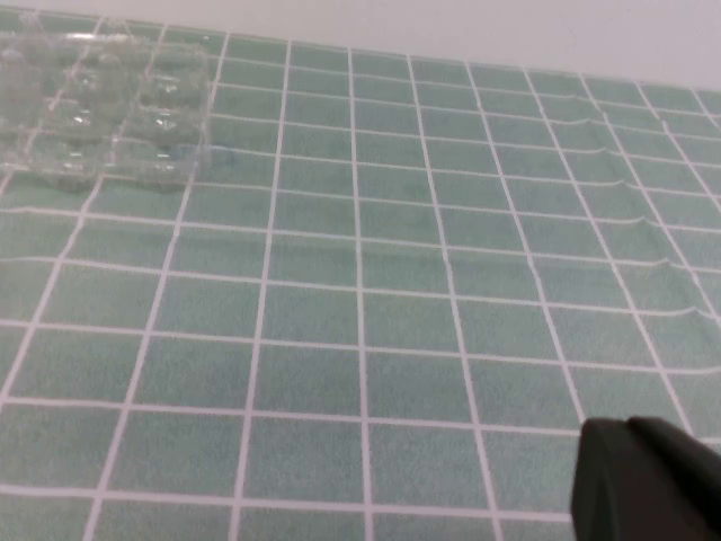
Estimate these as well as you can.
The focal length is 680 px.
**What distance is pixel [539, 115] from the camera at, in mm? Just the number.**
501

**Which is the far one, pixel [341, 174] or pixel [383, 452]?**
pixel [341, 174]

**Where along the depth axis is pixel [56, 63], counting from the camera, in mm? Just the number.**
458

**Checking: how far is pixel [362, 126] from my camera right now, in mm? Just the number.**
457

